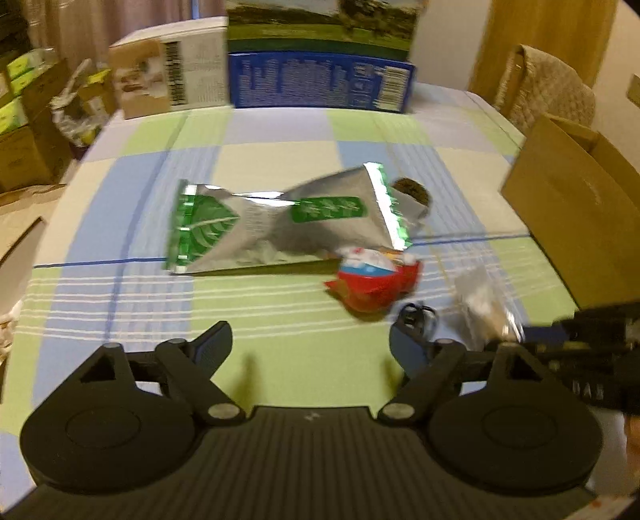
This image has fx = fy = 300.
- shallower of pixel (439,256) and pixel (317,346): pixel (317,346)
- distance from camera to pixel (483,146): 41.3 cm
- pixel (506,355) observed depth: 7.7 cm
